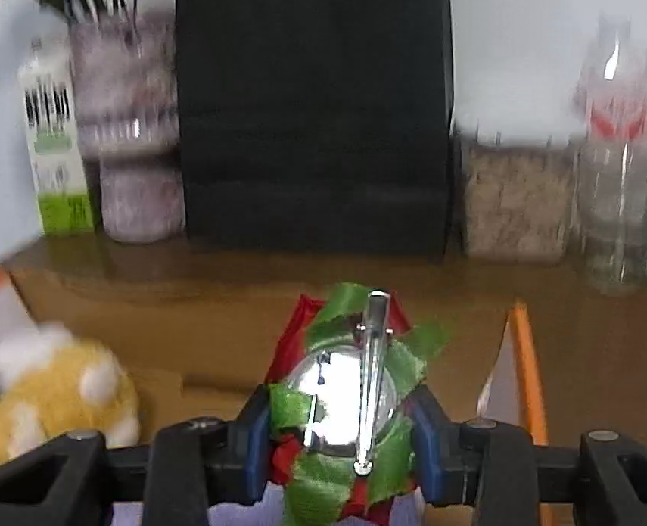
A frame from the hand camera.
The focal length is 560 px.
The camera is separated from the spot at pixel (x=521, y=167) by 45.1 centimeters.
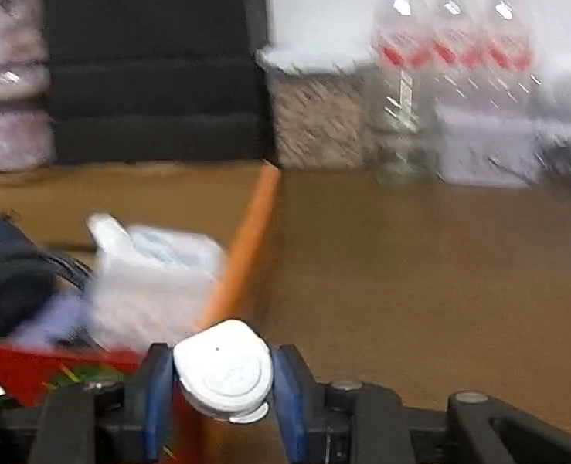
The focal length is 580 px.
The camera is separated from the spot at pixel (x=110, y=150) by 64.2 centimeters.
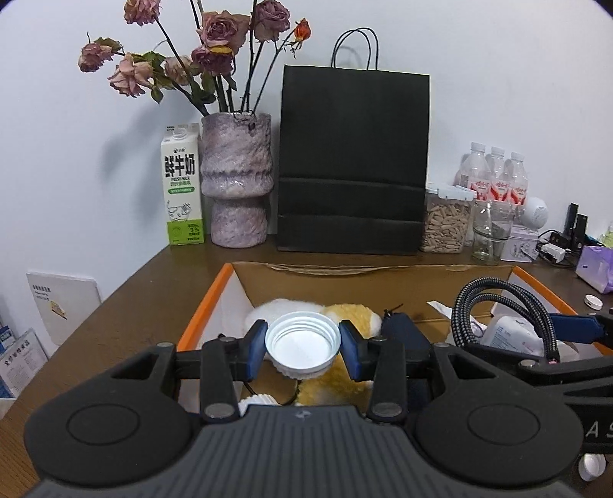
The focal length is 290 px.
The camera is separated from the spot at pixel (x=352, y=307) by 22.6 centimeters.
